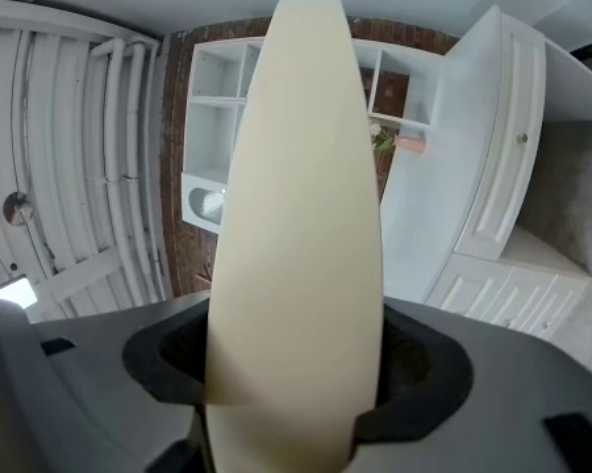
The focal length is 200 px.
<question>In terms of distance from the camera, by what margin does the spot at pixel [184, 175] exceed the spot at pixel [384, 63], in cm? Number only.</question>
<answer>36.5</answer>
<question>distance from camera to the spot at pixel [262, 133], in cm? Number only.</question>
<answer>8.8</answer>
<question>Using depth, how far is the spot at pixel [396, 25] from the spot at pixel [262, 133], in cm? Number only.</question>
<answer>131.3</answer>
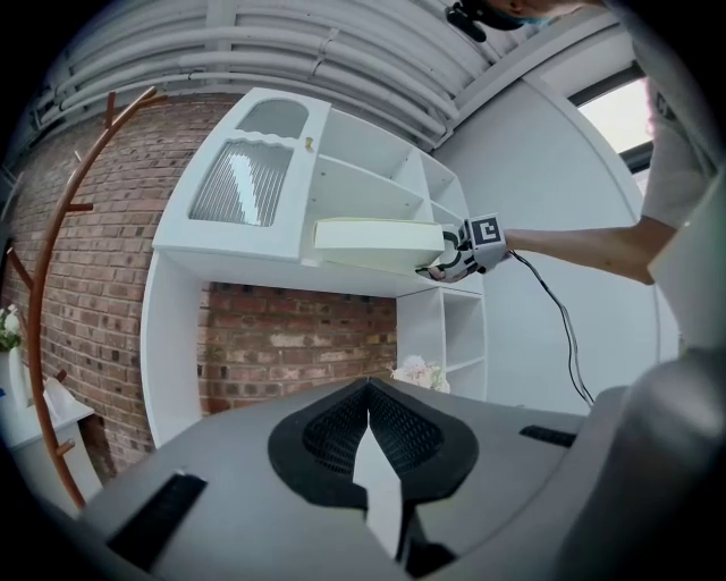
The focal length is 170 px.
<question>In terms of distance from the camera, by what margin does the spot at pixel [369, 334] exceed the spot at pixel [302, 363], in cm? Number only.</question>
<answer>14.3</answer>
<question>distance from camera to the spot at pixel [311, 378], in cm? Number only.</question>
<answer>58.2</answer>
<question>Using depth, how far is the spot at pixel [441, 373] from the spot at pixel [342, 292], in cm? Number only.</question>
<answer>42.4</answer>
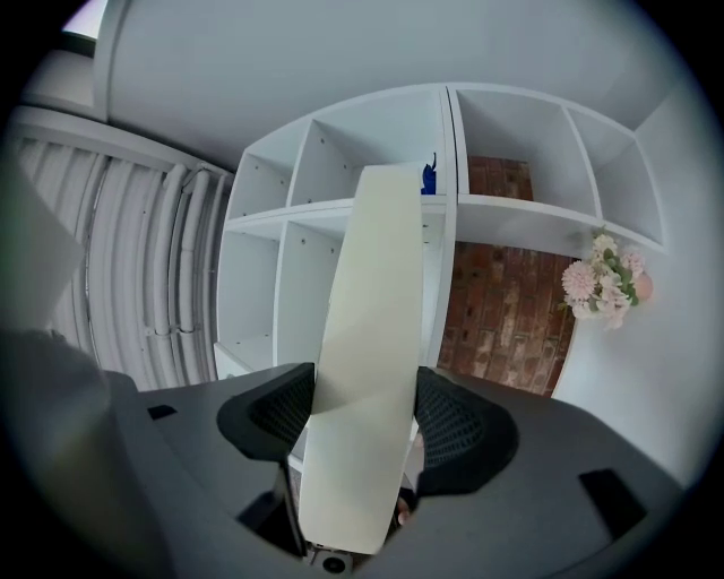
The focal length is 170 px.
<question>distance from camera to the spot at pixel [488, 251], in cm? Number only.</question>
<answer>45.6</answer>
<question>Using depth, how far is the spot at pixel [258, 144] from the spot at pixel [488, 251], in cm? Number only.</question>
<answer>82.6</answer>
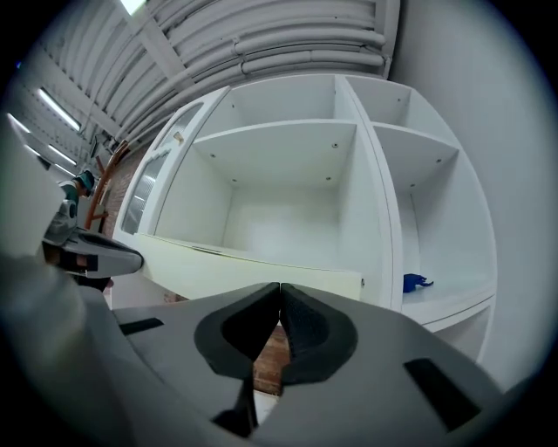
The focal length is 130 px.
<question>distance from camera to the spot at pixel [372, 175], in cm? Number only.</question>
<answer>16.1</answer>
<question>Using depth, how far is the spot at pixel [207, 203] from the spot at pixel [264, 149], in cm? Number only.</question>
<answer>23.2</answer>
